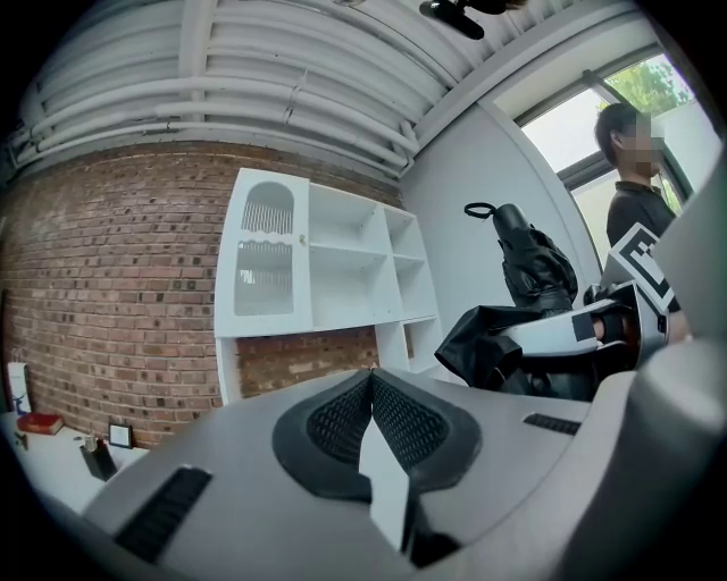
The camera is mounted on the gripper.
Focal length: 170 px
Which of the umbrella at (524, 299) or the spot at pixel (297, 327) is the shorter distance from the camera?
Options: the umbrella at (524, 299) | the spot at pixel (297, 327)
the umbrella at (524, 299)

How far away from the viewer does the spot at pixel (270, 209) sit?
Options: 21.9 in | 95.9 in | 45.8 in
21.9 in

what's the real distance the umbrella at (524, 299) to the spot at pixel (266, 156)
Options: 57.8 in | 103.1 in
57.8 in

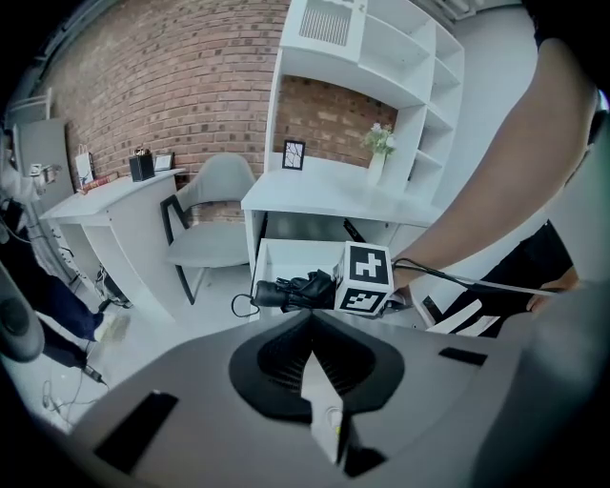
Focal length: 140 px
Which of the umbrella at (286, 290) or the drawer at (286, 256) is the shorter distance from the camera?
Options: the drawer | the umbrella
the umbrella

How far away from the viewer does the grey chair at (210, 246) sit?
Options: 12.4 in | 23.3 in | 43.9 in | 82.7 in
23.3 in

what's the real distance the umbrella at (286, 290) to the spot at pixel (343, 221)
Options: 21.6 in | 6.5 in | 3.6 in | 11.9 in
21.6 in

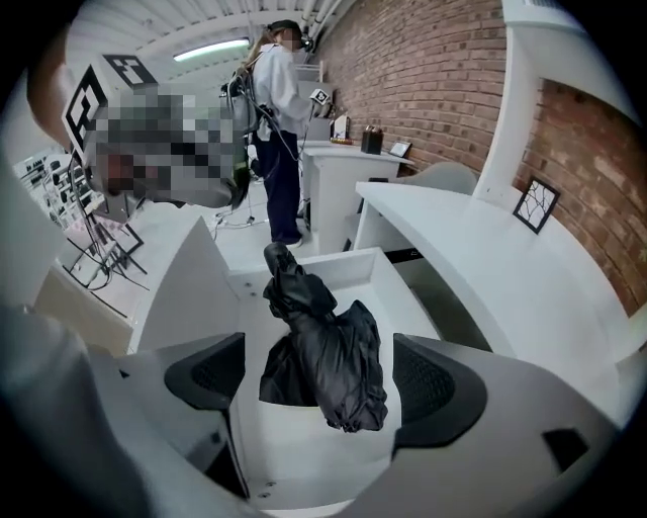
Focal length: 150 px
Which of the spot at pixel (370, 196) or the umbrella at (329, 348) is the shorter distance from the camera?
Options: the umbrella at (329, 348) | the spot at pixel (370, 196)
the umbrella at (329, 348)

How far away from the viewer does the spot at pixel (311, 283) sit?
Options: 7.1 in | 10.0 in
7.1 in

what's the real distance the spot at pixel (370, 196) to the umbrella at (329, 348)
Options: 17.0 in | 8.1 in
8.1 in

